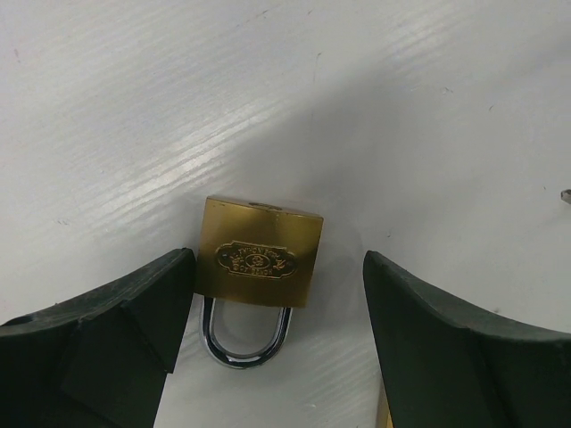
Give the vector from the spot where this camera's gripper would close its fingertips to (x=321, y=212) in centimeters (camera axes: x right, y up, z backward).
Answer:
(1.9, 1.8, -0.6)

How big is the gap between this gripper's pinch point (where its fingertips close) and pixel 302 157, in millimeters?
43

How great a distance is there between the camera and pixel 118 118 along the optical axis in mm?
142

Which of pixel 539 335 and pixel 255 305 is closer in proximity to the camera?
pixel 539 335

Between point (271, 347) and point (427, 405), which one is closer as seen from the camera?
point (427, 405)

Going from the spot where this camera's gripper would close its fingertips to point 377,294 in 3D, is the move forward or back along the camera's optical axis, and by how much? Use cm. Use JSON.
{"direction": "back", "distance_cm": 2.6}

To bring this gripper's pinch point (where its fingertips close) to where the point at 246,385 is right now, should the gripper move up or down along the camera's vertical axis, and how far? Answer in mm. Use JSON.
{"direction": "down", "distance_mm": 64}

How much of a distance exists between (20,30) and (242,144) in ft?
0.310

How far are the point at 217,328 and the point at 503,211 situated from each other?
145 mm

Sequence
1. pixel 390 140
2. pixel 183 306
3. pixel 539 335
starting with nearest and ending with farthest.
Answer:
1. pixel 539 335
2. pixel 183 306
3. pixel 390 140

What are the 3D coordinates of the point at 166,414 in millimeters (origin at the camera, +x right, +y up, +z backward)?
(-58, -93, -164)

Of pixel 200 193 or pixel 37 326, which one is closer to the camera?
pixel 37 326

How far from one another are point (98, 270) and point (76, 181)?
1.54 inches

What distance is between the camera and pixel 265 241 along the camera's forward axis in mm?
138

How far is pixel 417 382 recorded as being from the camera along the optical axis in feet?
0.279

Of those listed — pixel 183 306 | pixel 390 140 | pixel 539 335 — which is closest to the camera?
pixel 539 335

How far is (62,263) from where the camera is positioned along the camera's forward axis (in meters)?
0.149

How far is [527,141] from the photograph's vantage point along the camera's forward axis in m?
0.159

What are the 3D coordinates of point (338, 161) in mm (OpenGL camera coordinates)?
(21, 24, -153)

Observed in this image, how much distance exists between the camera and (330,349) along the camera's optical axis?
0.546 ft

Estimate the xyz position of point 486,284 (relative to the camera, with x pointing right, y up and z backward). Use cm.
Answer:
(9.6, -3.3, -16.9)

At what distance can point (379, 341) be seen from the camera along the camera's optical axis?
12.2 cm

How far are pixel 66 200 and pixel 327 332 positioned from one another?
0.129 meters

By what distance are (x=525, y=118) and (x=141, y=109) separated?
0.169 m

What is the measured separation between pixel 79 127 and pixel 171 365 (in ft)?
0.330

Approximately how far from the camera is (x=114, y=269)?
15.1 centimetres

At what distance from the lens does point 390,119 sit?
0.498 ft
